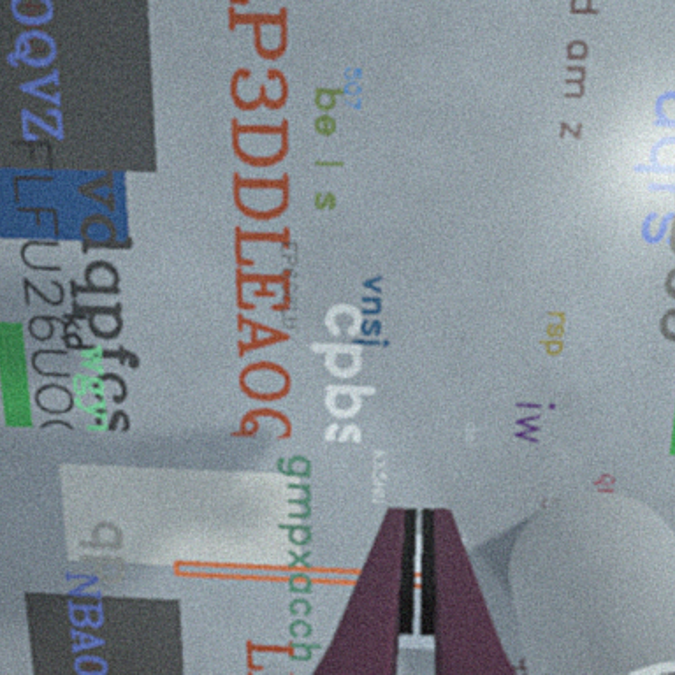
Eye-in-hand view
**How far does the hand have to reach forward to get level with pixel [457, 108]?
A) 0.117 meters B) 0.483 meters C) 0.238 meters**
A)

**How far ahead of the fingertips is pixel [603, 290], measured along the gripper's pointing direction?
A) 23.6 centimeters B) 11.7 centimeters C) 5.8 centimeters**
B)

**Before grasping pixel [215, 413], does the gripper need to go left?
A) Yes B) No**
A)

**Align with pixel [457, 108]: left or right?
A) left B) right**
B)

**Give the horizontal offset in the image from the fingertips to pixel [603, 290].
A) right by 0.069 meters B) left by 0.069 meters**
A)

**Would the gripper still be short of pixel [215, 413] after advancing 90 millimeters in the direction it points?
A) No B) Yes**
B)

